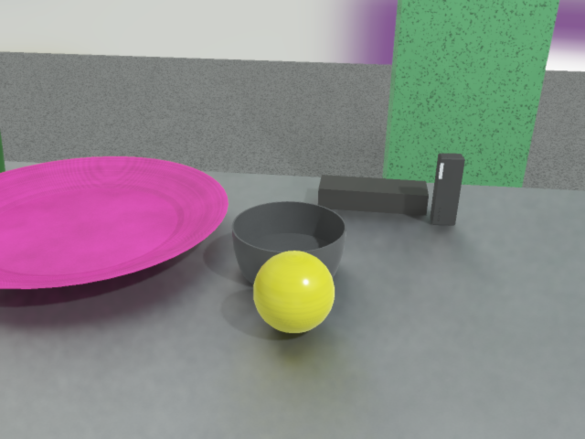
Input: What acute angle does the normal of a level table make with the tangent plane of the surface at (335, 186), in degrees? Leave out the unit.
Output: 88
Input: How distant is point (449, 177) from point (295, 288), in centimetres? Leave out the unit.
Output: 17.7
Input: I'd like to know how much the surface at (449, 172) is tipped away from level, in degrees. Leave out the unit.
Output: 90
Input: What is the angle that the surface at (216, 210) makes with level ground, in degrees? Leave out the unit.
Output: 22
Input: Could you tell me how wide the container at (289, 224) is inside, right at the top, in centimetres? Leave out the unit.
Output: 6.8
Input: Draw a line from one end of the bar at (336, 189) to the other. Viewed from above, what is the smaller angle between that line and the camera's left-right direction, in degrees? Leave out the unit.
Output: 8
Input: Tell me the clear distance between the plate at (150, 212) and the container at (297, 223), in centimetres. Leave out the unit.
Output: 1.5
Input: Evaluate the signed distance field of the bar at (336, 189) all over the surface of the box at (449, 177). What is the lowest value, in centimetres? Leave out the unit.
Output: 0.5
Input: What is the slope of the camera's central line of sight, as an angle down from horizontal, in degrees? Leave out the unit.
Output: 26
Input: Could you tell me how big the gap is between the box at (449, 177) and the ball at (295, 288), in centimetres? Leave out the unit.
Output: 13.9
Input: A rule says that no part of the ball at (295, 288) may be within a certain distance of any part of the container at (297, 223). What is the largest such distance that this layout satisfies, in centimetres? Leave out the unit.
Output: 0.6
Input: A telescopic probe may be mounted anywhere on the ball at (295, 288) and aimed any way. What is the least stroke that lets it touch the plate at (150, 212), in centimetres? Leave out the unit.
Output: 5.9
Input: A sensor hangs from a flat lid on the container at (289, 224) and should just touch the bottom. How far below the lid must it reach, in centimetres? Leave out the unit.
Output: 2.2
